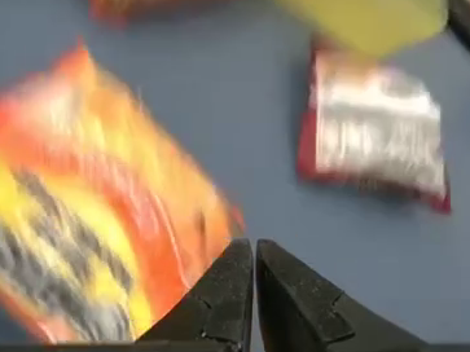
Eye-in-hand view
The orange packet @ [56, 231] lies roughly nine centimetres from the fingertips.
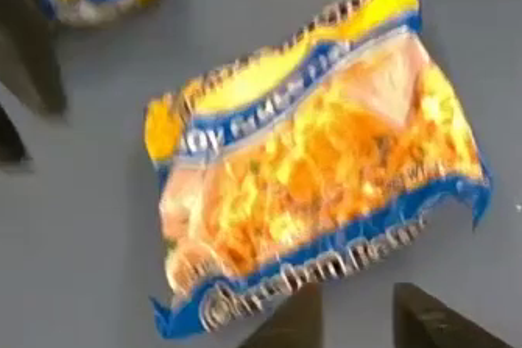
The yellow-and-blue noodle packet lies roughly six centimetres from the fingertips.
